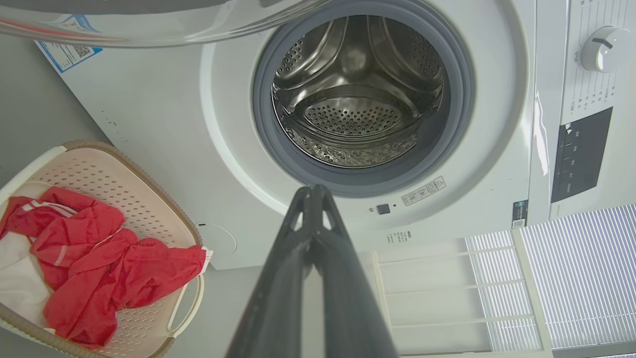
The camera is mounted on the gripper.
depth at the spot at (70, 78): 458 millimeters
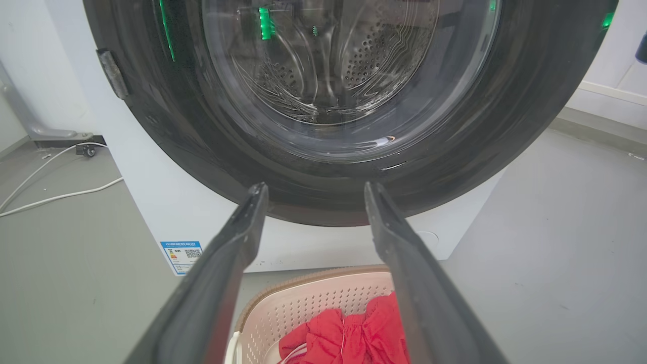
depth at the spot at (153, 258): 575 millimeters
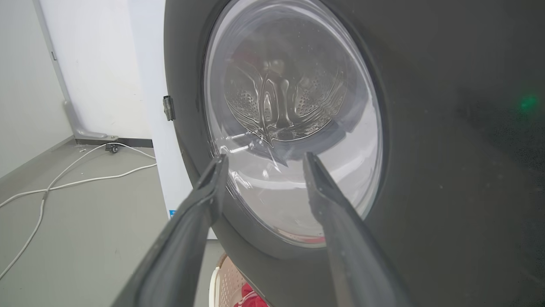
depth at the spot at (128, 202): 796 millimeters
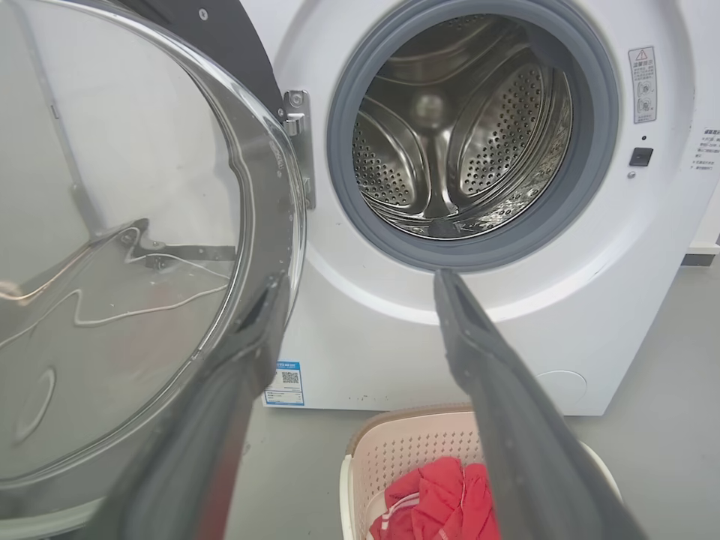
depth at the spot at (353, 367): 604 millimeters
